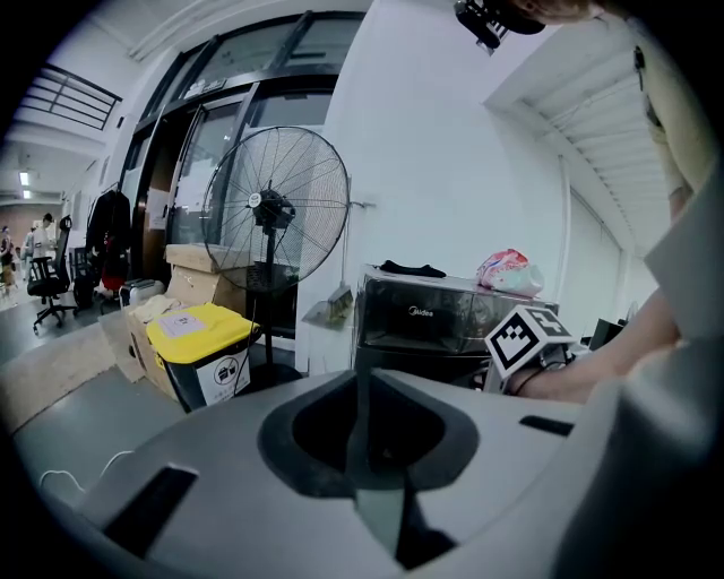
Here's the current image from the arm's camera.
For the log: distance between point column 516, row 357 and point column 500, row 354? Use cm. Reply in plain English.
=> About 2.2 centimetres apart.
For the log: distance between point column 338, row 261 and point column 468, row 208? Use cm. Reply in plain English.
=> About 94.1 centimetres apart.
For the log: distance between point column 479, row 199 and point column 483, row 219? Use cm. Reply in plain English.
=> About 14.7 centimetres apart.
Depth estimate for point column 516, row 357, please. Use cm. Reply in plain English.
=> Its depth is about 14.3 centimetres.
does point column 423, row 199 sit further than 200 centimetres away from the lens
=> No.
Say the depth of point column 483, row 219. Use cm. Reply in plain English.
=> Depth: 100.5 centimetres.
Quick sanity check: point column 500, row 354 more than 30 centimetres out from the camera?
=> No.
